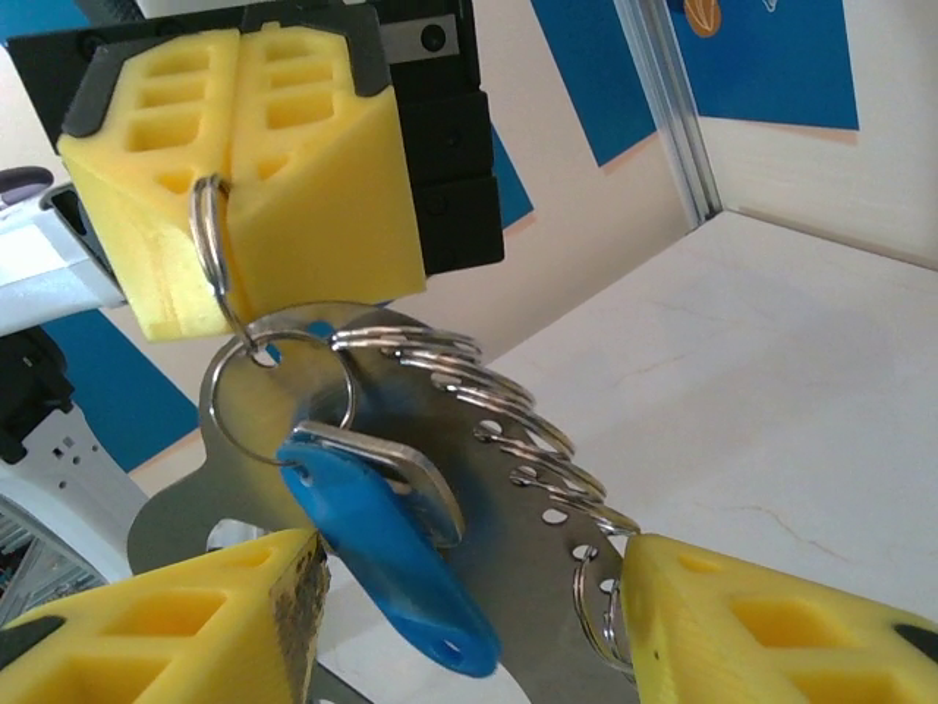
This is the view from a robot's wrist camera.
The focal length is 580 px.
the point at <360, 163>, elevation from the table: 40.9cm
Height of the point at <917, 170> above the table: 9.4cm
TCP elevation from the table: 35.1cm
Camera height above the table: 42.3cm
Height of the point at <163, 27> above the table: 44.4cm
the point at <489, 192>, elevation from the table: 37.7cm
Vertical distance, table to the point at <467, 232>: 37.0cm
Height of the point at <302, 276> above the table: 40.2cm
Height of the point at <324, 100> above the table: 41.8cm
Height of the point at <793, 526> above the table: 0.0cm
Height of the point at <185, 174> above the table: 42.0cm
